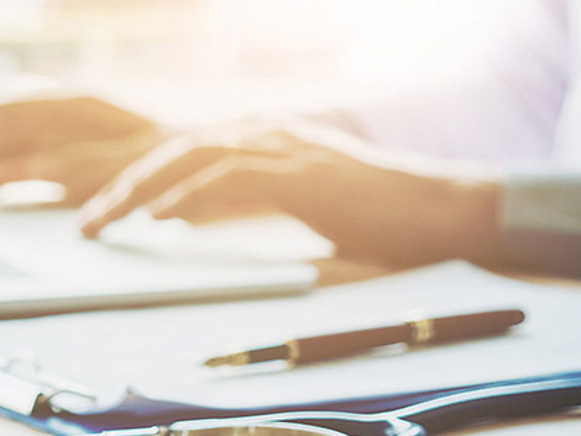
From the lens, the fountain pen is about 0.662 m away.
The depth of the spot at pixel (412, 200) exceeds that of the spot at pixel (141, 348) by 0.199 m.
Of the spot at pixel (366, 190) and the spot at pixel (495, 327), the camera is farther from the spot at pixel (366, 190).
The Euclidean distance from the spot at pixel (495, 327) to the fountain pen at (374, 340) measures 0.054 m.
